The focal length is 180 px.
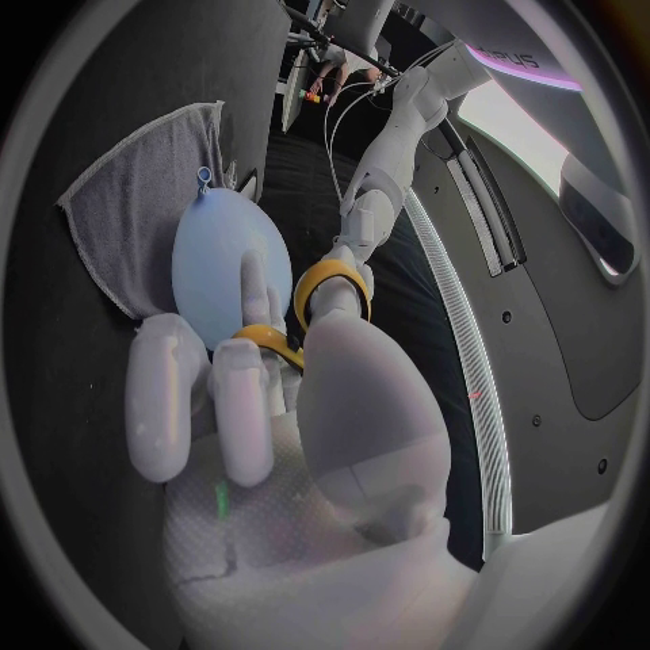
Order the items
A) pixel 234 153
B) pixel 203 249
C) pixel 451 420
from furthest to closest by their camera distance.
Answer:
pixel 451 420
pixel 234 153
pixel 203 249

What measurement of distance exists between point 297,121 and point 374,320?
2518mm

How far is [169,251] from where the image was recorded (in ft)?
0.608

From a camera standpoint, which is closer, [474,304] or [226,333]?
[226,333]

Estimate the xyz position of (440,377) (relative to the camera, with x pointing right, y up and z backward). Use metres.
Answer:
(0.859, -0.299, -1.108)

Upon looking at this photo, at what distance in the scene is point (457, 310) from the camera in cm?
133.5

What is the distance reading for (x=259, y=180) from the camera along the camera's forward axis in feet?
1.964

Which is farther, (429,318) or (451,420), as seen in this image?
(429,318)

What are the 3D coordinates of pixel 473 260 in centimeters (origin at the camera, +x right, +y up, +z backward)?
(131.6, 43.7, -120.1)

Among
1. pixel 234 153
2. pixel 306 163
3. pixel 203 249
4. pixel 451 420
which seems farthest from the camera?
pixel 306 163

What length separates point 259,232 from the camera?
0.189 meters

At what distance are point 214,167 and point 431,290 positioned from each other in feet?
5.764

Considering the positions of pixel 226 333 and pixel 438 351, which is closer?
pixel 226 333

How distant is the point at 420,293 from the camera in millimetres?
1406

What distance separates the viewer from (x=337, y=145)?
2.229m

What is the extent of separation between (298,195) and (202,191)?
1.422 m

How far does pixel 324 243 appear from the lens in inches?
47.09

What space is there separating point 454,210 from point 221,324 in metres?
2.102

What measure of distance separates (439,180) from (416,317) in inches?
57.47

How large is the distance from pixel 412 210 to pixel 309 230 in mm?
1624

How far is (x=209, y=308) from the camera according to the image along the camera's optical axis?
178mm

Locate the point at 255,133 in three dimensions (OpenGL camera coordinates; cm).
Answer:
(-18.5, 44.2, -39.8)

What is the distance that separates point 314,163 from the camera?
1.794m
